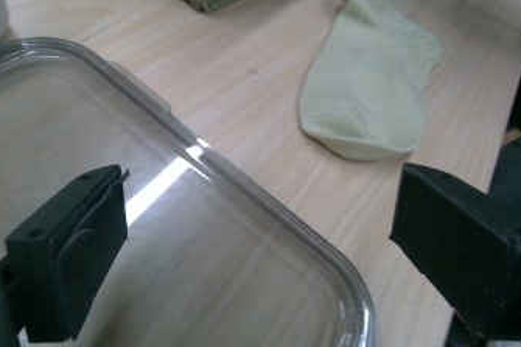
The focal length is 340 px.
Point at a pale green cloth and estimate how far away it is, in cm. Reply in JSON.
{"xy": [363, 115], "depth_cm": 20.4}
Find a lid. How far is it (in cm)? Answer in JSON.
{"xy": [227, 277], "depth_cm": 13.1}
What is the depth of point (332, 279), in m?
0.142
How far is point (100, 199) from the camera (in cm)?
8.0
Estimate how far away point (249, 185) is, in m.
0.156
